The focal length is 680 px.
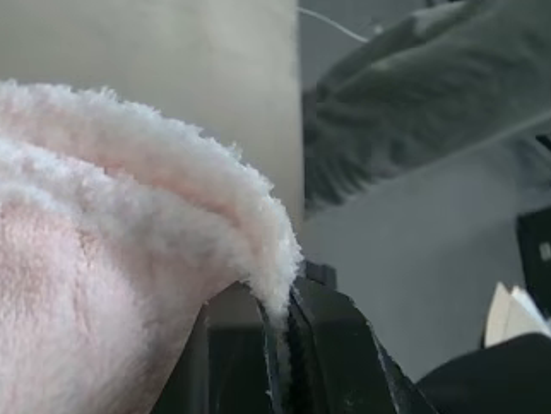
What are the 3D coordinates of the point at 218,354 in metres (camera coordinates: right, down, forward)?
(-0.006, 0.016, 0.071)

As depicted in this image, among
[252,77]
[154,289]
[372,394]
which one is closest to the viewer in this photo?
[372,394]

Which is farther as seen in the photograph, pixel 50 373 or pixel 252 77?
pixel 252 77

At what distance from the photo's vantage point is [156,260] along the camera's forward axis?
0.09 metres

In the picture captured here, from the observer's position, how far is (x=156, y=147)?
0.09m

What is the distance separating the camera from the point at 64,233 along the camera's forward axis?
0.09 m

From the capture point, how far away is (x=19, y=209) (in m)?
0.09

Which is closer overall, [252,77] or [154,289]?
[154,289]

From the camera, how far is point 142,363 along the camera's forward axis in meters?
0.09

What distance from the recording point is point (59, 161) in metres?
0.09

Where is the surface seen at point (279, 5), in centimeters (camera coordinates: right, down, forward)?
(0.1, -8.0, 27.3)

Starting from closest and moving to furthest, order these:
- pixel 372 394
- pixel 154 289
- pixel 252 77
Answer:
pixel 372 394 → pixel 154 289 → pixel 252 77

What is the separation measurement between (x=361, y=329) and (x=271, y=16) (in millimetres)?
207

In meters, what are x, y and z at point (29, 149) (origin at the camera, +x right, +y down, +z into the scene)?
(-0.033, -0.008, 0.090)

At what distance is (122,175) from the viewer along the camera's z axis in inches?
3.70

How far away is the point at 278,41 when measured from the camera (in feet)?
0.86

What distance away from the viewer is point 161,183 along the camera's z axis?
3.72 inches

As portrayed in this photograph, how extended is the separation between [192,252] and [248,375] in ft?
0.09

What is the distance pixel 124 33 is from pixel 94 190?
120 millimetres

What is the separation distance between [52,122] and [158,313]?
0.03 m
